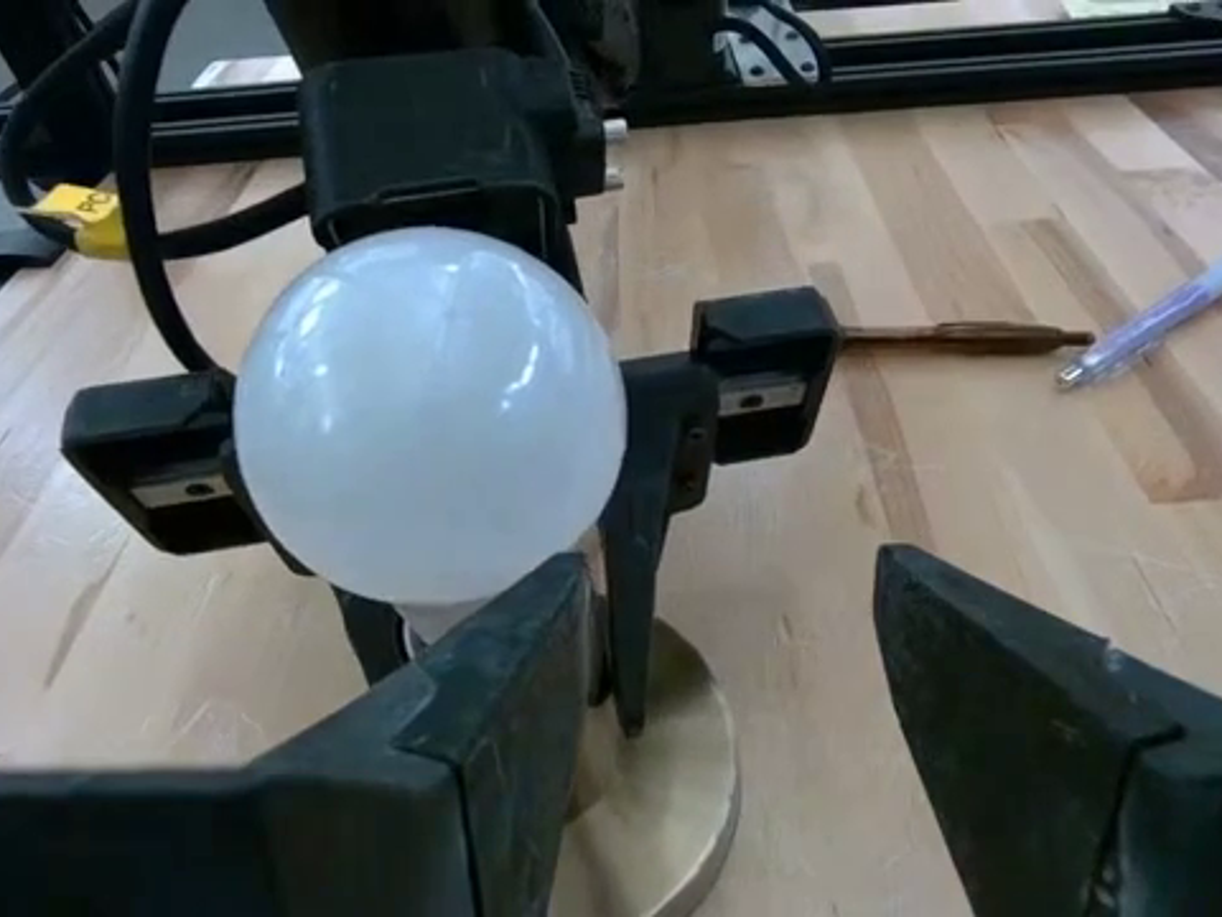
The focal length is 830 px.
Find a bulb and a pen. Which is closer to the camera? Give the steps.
Bulb: pixel (431, 419), depth: about 11.6 cm
Pen: pixel (1169, 312), depth: about 32.9 cm
Comparison: 11.6 < 32.9
Answer: bulb
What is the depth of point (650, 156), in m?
0.468
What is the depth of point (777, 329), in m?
0.200
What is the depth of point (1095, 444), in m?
0.291
